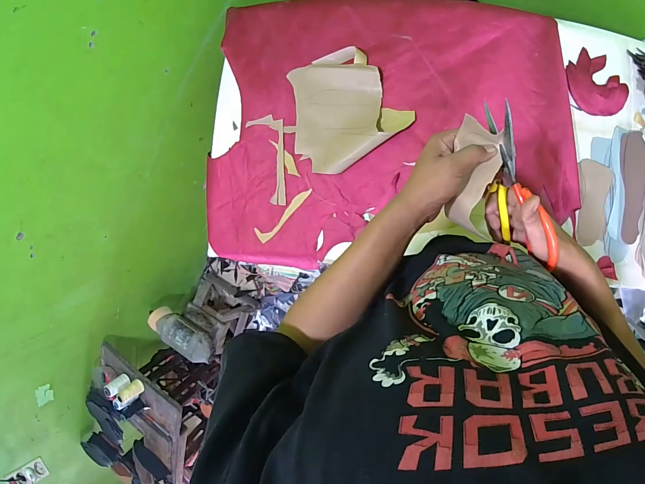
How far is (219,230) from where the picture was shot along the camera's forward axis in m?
0.800

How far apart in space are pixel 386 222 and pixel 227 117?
53.5 cm

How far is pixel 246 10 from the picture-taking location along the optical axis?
0.717 metres

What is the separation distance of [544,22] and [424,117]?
36.2 cm

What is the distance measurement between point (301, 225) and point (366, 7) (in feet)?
1.628

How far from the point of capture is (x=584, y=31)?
0.509m

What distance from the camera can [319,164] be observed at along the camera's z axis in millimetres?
713

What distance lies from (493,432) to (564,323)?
133 millimetres

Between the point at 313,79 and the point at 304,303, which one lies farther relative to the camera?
the point at 313,79

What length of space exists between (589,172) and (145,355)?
1.786 metres

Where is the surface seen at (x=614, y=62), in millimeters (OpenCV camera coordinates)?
(606, -413, 497)

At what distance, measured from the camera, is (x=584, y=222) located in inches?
22.44

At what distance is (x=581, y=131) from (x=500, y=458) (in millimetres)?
682

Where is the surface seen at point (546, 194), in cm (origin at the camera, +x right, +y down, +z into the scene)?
(42.3, -9.4, 57.2)

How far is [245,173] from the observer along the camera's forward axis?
0.770 m

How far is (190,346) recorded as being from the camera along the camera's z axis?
1170mm

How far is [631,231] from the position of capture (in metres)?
0.534

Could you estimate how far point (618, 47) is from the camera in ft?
1.594

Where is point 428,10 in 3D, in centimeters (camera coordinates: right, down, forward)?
(19.2, -49.7, 60.9)
